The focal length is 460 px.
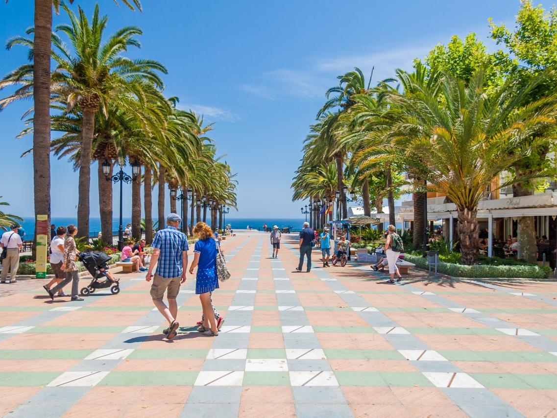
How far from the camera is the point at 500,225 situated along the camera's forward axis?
31229 mm

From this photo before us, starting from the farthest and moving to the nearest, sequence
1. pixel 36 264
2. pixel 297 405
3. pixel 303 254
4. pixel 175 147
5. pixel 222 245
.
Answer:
pixel 222 245 > pixel 175 147 > pixel 303 254 > pixel 36 264 > pixel 297 405

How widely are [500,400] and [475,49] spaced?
1807 centimetres

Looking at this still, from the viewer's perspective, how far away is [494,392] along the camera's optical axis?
488cm

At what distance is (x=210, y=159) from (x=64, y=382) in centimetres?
3816

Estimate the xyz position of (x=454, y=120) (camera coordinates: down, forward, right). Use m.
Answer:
(-2.97, 15.40, 5.91)

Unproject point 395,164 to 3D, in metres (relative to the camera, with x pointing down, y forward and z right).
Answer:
(-1.97, 20.50, 5.21)

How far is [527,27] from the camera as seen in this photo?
17438 millimetres

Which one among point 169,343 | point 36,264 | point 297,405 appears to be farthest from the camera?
point 36,264

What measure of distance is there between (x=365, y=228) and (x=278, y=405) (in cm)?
2792

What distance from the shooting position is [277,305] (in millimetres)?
9704

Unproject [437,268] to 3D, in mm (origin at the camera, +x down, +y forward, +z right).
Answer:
(2066, 16000, 5527)

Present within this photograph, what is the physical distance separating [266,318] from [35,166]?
36.0 ft

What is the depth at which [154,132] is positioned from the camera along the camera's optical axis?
61.3 feet

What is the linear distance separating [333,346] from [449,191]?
11.5 metres

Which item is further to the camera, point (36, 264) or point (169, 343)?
point (36, 264)

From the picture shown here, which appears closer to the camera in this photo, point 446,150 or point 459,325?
point 459,325

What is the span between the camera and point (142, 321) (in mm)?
8028

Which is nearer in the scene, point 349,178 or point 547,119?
point 547,119

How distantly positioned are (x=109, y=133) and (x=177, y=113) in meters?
9.12

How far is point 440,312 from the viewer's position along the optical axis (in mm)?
9216

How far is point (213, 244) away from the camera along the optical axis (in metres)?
6.90

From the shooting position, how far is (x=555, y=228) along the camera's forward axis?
81.3ft
